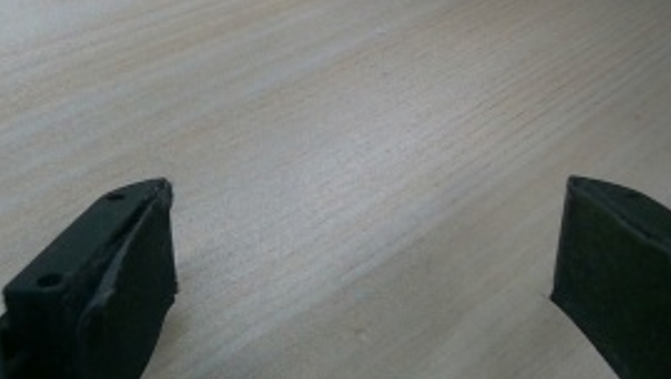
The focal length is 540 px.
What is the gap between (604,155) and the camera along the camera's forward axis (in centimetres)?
14.7

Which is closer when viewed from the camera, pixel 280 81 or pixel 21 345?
pixel 21 345

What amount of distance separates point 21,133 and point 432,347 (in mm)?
102

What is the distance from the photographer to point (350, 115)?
0.138 metres

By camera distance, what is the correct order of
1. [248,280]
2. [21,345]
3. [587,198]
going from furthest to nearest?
[248,280] > [587,198] > [21,345]

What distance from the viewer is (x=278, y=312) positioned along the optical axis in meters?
0.112

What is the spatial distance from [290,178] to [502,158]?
5.6cm

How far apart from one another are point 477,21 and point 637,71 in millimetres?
51

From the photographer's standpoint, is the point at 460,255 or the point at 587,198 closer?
the point at 587,198

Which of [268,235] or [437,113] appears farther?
[437,113]

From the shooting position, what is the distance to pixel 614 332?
82 millimetres

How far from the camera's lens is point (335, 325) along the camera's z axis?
11.3cm

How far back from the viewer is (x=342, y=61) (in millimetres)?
146

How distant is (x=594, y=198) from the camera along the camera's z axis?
86 mm

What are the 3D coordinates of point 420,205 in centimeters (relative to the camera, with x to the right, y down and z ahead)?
(2.0, 0.4, 13.0)

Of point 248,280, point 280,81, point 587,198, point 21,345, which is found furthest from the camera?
point 280,81

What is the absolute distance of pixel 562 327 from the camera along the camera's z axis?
122 mm

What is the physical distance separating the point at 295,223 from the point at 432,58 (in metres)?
0.065

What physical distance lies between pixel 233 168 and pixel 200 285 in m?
0.029

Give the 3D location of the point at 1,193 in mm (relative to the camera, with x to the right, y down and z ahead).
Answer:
(-71, 1, 112)

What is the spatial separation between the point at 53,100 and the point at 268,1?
6.3 cm

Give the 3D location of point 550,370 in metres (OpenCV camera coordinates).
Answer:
(0.046, 0.039, 0.117)

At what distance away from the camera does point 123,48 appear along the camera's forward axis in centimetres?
13.4
